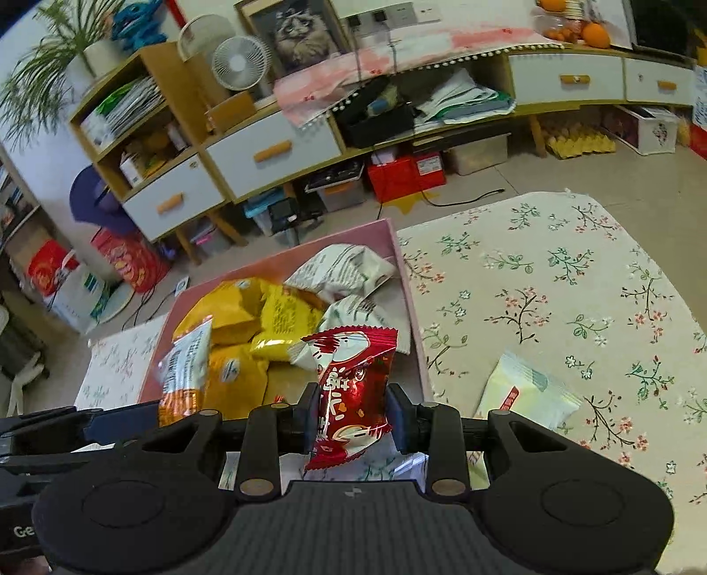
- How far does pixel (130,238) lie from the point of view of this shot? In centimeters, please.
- The camera is 108.1 cm from pixel (130,238).
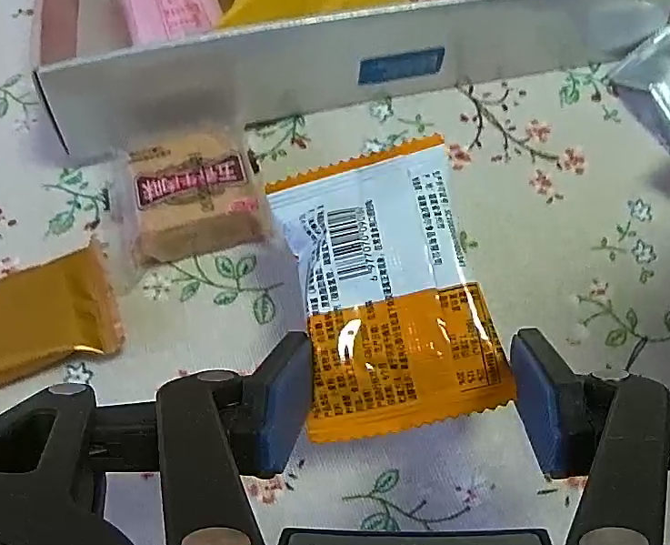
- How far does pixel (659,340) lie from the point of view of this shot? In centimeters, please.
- The camera is 20.3 cm from pixel (659,340).
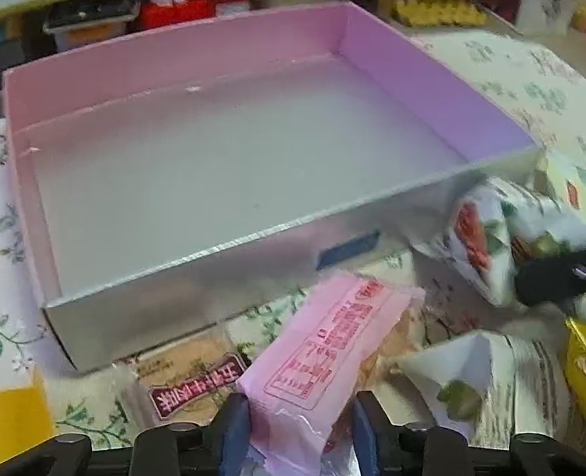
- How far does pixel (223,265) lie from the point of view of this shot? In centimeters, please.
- The camera is 18.7 cm from pixel (223,265).
